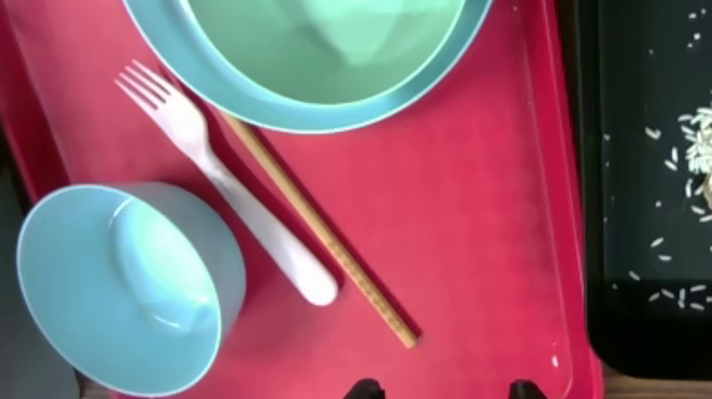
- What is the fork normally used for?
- A fork is normally used for picking up and eating food.
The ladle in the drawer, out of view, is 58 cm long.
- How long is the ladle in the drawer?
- The ladle in the drawer is 58 cm long.
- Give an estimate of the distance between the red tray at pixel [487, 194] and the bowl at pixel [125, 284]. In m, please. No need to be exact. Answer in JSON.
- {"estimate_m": 0.23}
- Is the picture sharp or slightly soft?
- The picture is slightly soft, though the objects are still easy to make out.
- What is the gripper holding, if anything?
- The gripper doesn't appear to be holding anything, as there is nothing between the two dark tips at the bottom edge.
